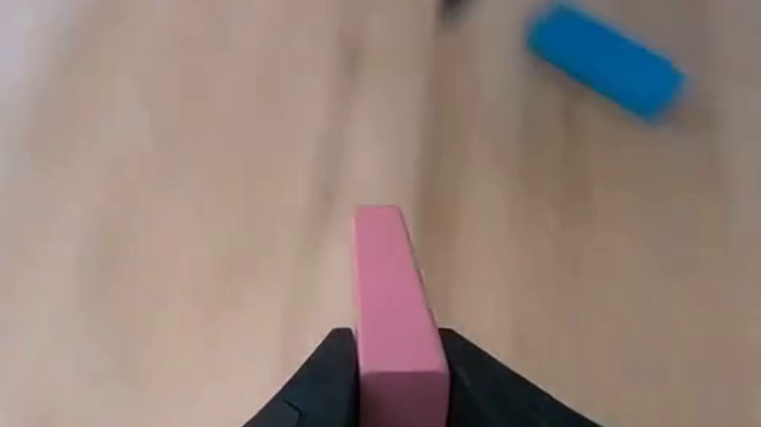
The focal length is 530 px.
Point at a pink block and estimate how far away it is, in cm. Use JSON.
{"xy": [404, 374], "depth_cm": 8.2}
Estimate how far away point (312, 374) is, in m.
0.083
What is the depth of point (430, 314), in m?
0.097
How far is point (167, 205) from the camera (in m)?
0.270
